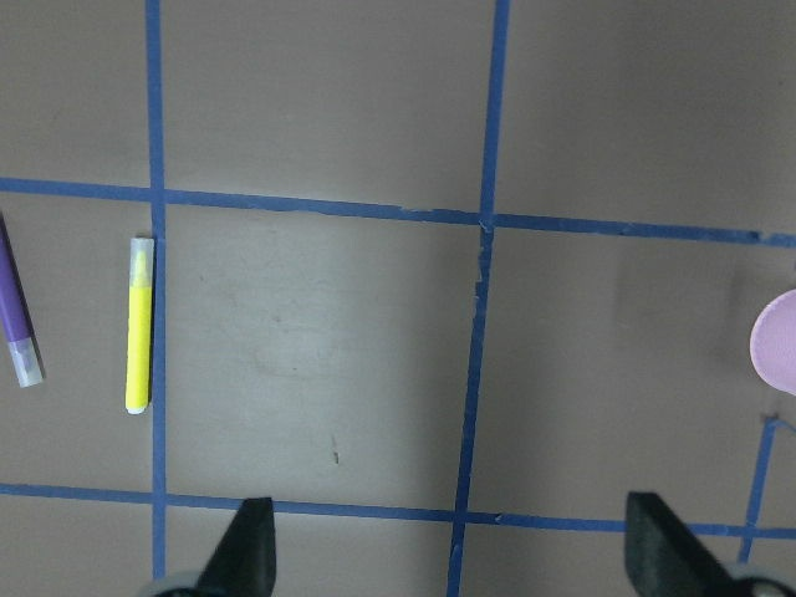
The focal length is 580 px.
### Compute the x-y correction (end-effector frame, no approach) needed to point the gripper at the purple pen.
left: 29.9 cm, then up: 2.1 cm

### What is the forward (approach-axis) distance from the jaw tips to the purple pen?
26.3 cm

